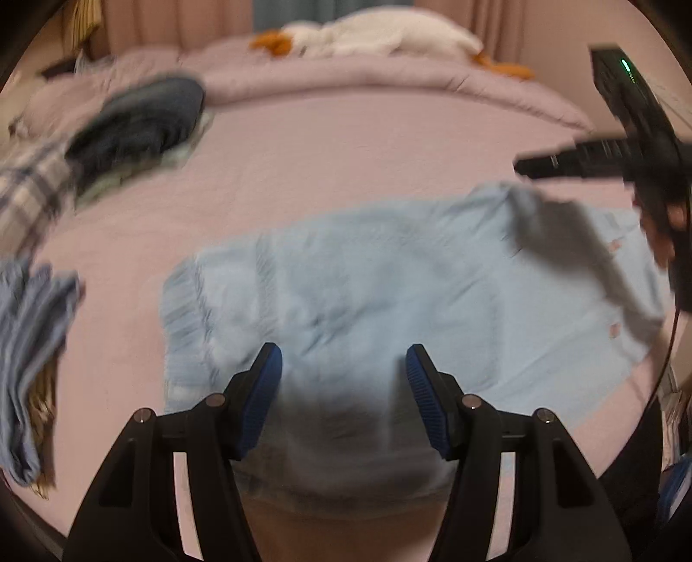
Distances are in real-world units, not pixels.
- How far is the point at (166, 128) away from the point at (282, 128)? Round it.
- About 17 centimeters apart.
- What's the camera's distance to the point at (282, 128)? Round it.
- It's roughly 33 centimeters from the lens.
- Is the point at (171, 176) more than 20 centimeters from where the picture was taken? (yes/no)
- Yes
- How far are the point at (483, 359) and the point at (315, 327) from each other? Round it.
- 10 centimeters
- From this vantage point, how far off is the point at (418, 181)? Round it.
- 25 centimeters from the camera.
